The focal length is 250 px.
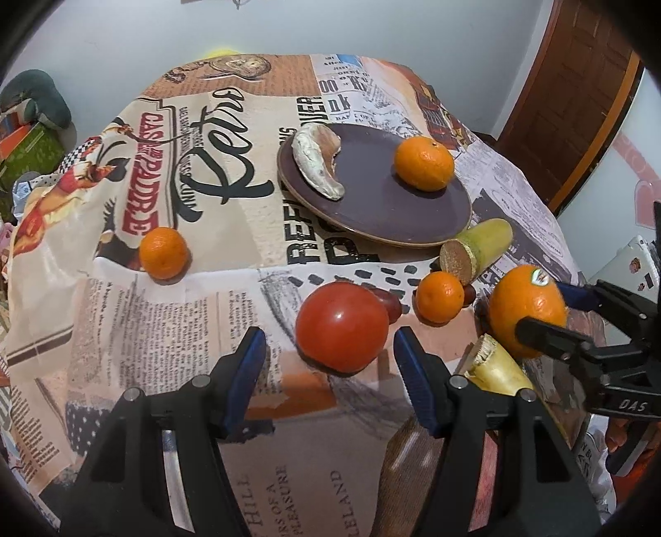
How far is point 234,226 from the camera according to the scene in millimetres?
183

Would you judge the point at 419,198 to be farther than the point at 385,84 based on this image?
No

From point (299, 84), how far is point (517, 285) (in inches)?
17.98

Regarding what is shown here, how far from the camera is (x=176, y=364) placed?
12.4 centimetres

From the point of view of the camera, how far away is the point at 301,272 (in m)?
0.17

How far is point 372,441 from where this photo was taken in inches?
4.36

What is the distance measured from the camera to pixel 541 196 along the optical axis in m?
1.42

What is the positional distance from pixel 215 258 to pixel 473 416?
17.5cm

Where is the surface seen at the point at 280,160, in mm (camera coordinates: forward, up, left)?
(206, 92, 44)

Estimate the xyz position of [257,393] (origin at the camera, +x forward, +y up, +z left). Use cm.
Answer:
(12.3, -7.0, 4.0)

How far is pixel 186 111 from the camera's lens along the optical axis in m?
0.28

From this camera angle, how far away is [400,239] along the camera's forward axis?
0.580ft

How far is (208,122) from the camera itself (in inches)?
10.15

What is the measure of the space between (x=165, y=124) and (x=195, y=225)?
0.23m

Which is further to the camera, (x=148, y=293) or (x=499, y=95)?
(x=499, y=95)

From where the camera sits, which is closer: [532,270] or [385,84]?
[532,270]

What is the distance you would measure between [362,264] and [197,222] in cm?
13.6

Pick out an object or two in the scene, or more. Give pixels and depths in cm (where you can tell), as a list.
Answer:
- wooden door [578, 83]
- red tomato [342, 324]: 11.4 cm
- peeled fruit wedge [316, 165]: 19.7 cm
- small mandarin [439, 296]: 14.8 cm
- dark grape [386, 304]
- dark plate [372, 215]: 20.5 cm
